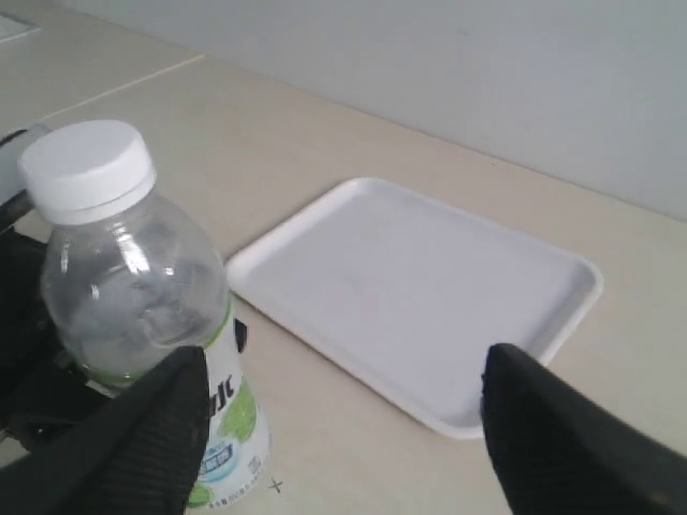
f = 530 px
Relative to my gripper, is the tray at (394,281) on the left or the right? right
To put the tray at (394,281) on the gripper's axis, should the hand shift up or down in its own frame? down
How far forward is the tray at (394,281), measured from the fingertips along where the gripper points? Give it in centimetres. about 29.6 centimetres
